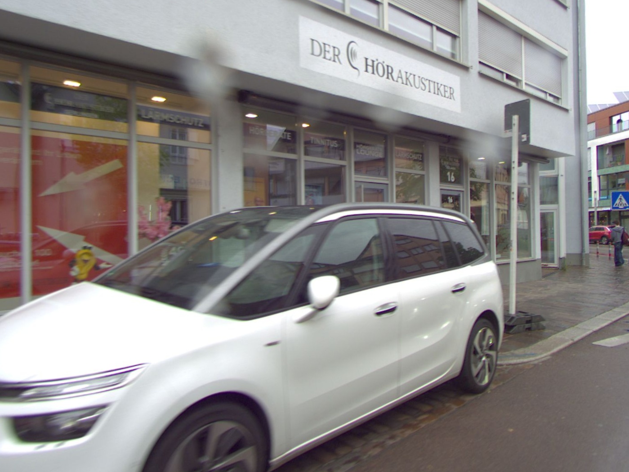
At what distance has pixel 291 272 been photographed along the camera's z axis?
13.3 feet

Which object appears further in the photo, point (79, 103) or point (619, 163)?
point (619, 163)

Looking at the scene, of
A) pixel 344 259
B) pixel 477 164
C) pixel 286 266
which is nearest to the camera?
pixel 344 259

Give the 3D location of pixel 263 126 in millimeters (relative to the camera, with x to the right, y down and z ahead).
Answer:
(-938, -1931, 8159)

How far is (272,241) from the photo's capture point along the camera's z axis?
2.62 m

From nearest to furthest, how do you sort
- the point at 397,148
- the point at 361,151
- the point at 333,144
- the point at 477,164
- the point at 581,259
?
1. the point at 333,144
2. the point at 361,151
3. the point at 397,148
4. the point at 477,164
5. the point at 581,259

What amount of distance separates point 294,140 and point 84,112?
3.20 meters

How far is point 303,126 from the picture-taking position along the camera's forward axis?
8.59 meters

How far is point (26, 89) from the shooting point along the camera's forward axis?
480 cm

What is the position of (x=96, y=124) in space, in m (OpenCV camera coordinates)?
(-3.05, -1.49, 6.17)

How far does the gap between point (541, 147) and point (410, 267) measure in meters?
9.10

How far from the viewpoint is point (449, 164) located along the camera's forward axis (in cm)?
1004

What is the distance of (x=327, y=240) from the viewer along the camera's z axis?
9.21ft

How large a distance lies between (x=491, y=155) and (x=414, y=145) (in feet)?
8.80

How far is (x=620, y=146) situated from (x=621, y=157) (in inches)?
116

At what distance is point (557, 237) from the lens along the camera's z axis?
16444 mm

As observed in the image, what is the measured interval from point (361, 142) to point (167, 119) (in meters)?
3.73

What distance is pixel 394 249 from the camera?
3274 millimetres

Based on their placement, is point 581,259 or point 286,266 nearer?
point 286,266

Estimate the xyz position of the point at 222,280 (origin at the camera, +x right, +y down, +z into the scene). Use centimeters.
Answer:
(-81, 37, 394)

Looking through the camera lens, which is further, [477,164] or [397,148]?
[477,164]

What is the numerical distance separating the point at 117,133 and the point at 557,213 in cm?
1576

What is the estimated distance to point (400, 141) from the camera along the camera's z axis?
10.1 meters
